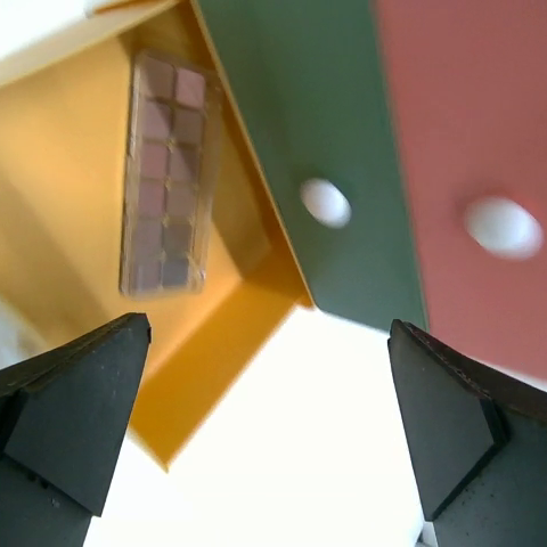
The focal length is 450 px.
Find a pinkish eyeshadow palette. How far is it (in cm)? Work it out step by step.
Location: (176, 94)
Edges: (164, 292), (179, 60)
Apparent span = sqrt((179 - 164)^2 + (292 - 60)^2) = 232 px
True span ≈ 13.3 cm
Depth = focal length * true span / apparent span = 450 * 13.3 / 232 = 25.8 cm
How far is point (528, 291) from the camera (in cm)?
17.6
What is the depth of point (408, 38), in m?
0.136
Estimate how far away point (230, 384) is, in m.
0.252
